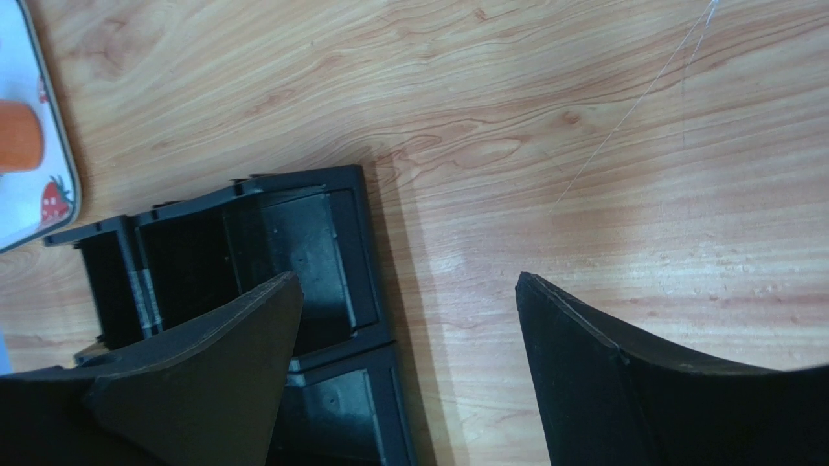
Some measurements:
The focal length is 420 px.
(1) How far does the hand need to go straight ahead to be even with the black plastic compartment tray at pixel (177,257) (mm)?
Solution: I'd say 110 millimeters.
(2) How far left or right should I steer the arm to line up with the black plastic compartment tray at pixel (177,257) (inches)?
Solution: From here, 7.2 inches left.
